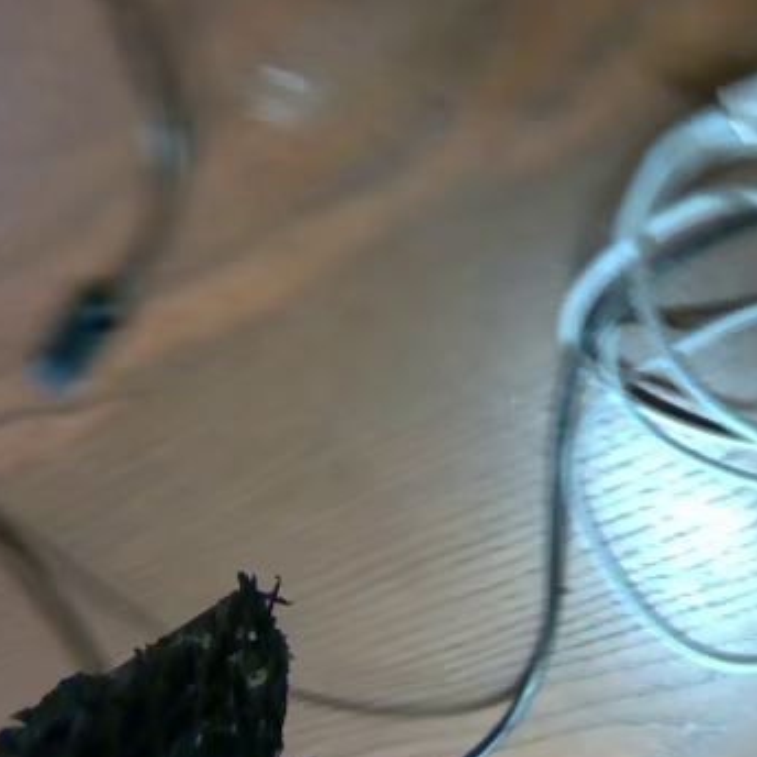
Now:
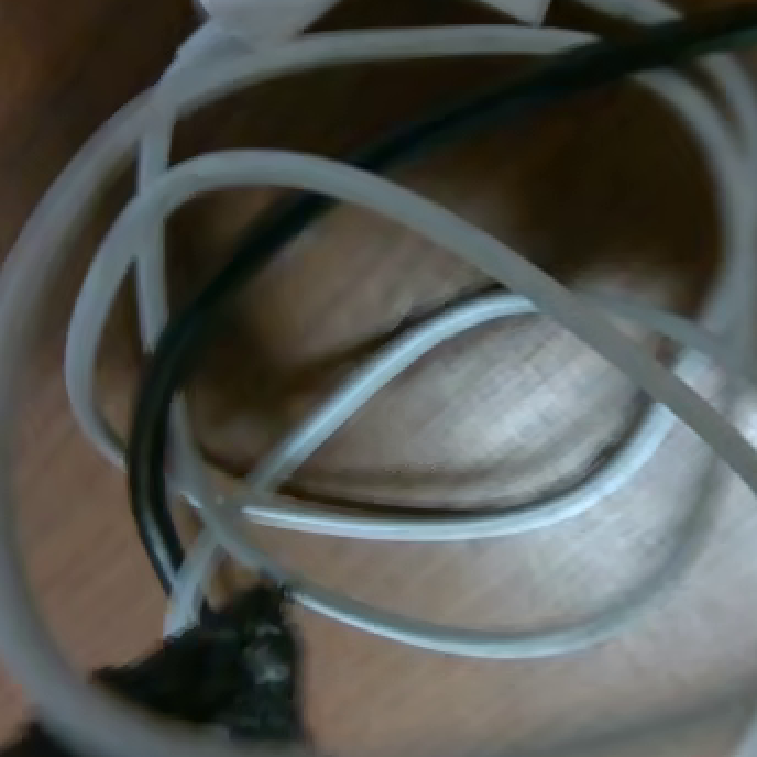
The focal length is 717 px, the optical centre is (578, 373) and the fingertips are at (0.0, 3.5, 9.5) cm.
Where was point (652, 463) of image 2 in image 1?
out of view
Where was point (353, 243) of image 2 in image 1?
[735, 249]
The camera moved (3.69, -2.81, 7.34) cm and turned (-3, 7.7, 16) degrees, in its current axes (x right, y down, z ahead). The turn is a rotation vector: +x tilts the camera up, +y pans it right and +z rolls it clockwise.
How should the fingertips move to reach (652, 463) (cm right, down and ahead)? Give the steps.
Same point in image 1: out of view, so can't triangulate
Estimated depth ≈ 12.3 cm
Right of the camera = (x - centre x) * depth / focal length = (652 - 578) * 12.3 / 717 = 1.3 cm
Down from the camera = (y - centre y) * depth / focal length = (463 - 373) * 12.3 / 717 = 1.5 cm
Offset = (right, down, depth) - fingertips = (1.3, 1.5, 12.3) - (0.0, 3.5, 9.5) = (1.3, -2.0, 2.8) cm
Between the fingers? no
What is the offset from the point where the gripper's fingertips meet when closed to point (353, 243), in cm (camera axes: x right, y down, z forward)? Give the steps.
Same point in image 1: (735, 249)
Lens distortion: small
Without the rotation = (735, 249) rotated by (3, -7.7, -16) degrees = (594, 188)
Shift in x = 594 - 353 = 241 px
Pixels from centre = 594 - 578 = 16 px
Depth = (focal length * move right - pixels from centre * move ahead) / shift = (717 * 3.69 - 16 * 7.34) / 241 = (2645.73 - 117.44) / 241 = 2528.29 / 241 = 10.5 cm
Right of the camera = (x - centre x) * depth / focal length = (353 - 578) * 10.5 / 717 = -3.3 cm
Down from the camera = (y - centre y) * depth / focal length = (243 - 373) * 10.5 / 717 = -1.9 cm
Offset = (right, down, depth) - fingertips = (-3.3, -1.9, 10.5) - (0.0, 3.5, 9.5) = (-3.3, -5.4, 1.0) cm
Between the fingers? no
